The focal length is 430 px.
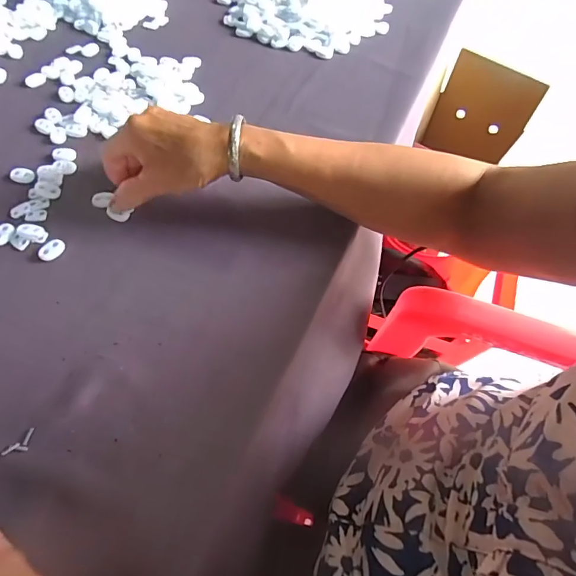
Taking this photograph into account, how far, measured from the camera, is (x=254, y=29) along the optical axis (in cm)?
56.8

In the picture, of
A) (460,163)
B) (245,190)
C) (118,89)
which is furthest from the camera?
(118,89)

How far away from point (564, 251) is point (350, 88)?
33.8 centimetres

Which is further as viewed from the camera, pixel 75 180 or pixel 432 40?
pixel 432 40

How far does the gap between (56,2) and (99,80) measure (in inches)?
7.05

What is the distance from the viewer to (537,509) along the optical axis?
0.699 feet

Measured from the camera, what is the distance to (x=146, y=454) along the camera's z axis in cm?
29.2

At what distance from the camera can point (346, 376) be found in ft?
1.342

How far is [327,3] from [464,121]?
26.26 inches

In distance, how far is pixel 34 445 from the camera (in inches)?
11.58

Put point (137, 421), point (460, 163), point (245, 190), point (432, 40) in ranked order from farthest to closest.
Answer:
point (432, 40) > point (245, 190) > point (460, 163) > point (137, 421)

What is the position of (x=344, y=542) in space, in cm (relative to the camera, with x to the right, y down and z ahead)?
(4.2, 18.9, 31.6)

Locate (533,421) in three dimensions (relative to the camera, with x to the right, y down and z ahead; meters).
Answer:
(0.147, 0.080, 0.256)

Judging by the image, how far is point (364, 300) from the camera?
1.427 feet

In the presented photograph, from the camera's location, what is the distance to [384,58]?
0.565 metres

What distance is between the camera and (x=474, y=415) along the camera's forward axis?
320mm

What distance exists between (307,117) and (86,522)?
0.440 meters

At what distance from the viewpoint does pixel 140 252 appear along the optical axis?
380 millimetres

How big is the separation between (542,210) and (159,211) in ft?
1.063

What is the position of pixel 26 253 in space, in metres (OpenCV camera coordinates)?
(-0.231, -0.031, 0.376)

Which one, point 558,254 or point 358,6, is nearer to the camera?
point 558,254

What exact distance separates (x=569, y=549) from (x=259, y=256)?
291mm

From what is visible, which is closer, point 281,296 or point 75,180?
point 281,296
